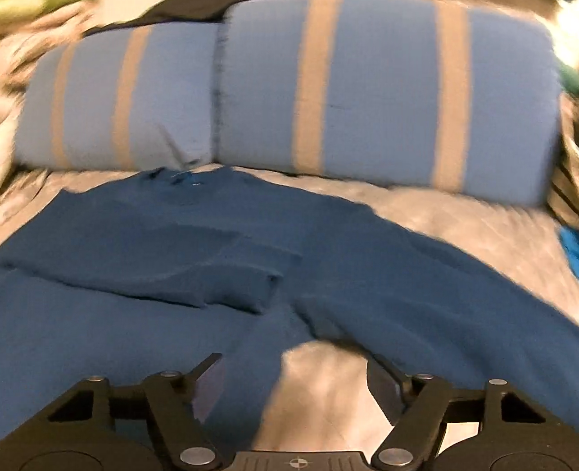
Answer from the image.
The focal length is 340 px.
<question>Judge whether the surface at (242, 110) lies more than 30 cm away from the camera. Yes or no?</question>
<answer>yes</answer>
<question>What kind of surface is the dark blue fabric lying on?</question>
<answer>It is lying on a soft, beige surface that looks like a bed or couch.</answer>
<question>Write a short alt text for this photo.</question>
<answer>A robot gripper's view of dark blue fabric on a beige surface, with blue and tan striped cushions behind it.</answer>
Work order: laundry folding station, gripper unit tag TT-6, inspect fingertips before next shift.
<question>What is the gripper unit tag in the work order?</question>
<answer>The tag is TT-6.</answer>
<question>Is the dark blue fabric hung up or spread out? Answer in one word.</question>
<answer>Spread</answer>
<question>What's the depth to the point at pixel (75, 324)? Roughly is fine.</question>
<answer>About 25 cm from the camera.</answer>
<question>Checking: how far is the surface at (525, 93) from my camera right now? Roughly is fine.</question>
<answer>41 cm, roughly.</answer>
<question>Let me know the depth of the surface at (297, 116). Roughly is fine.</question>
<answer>Looks like 54 cm.</answer>
